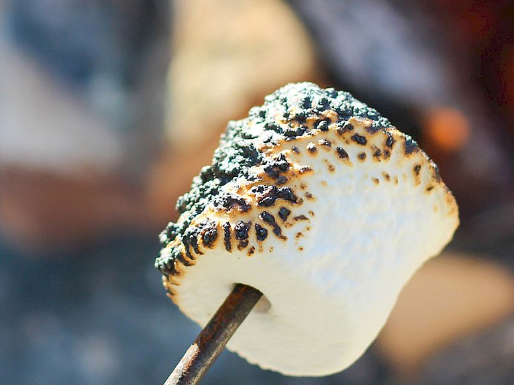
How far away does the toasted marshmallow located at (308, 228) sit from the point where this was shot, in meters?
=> Estimated at 0.134 meters.
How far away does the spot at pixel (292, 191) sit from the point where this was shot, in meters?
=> Estimated at 0.134 meters.
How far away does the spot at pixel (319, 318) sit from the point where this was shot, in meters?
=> Estimated at 0.139 meters.
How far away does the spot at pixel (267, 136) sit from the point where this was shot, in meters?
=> Estimated at 0.137 meters.
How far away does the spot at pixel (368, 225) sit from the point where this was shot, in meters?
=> Estimated at 0.138 meters.
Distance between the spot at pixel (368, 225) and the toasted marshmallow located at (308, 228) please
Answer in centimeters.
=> Around 0.9 centimeters, point to point.
